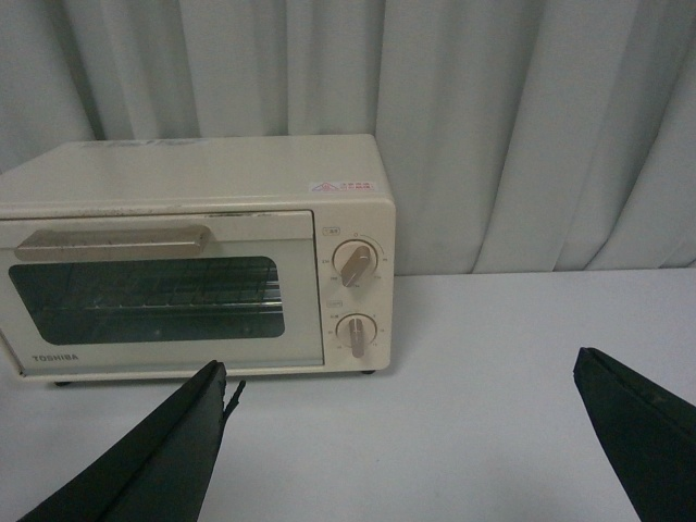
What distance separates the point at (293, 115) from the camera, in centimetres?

roughly 48.4 centimetres

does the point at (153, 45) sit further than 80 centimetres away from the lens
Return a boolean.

false

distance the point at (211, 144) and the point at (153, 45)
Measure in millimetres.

roughly 112 millimetres

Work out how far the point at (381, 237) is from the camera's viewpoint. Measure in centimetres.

roughly 34.5 centimetres

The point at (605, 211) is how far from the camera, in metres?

roughly 0.559 metres

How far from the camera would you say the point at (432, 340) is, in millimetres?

roughly 503 millimetres

